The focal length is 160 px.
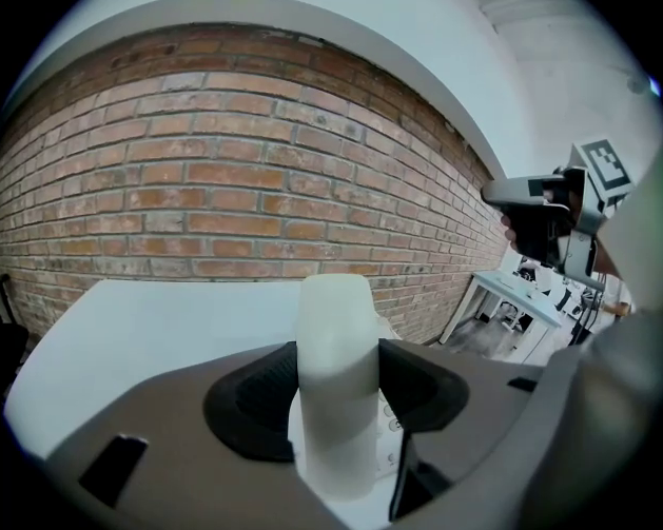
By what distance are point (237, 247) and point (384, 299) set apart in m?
0.589

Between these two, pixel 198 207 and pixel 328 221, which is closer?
pixel 198 207

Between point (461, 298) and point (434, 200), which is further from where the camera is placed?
point (461, 298)

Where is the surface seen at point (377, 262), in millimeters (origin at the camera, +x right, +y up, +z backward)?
(169, 8, -566)

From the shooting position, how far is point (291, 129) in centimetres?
30.1

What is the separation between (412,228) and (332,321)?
0.603 m

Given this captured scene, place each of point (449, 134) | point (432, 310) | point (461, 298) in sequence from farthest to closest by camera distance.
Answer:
point (461, 298) → point (432, 310) → point (449, 134)

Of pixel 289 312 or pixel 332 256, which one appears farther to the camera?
pixel 332 256

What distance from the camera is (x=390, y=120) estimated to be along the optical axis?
0.368 m

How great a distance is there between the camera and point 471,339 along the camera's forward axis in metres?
1.319

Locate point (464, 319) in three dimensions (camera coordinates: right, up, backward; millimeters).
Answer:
(1527, -636, -1465)

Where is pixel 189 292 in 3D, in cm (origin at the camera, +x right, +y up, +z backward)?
(-35.5, -6.9, -31.9)

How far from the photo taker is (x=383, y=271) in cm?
59.5

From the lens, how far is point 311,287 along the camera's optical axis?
9.5cm

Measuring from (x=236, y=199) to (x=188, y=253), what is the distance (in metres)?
0.183

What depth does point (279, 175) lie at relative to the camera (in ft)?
1.112

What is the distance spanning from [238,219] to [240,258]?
0.328 feet

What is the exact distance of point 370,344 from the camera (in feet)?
0.283

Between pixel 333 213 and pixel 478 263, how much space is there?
1.333 m

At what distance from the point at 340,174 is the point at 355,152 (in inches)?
3.10

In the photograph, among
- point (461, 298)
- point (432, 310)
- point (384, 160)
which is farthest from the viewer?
point (461, 298)

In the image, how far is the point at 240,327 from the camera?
0.304 metres

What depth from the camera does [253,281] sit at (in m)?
0.417
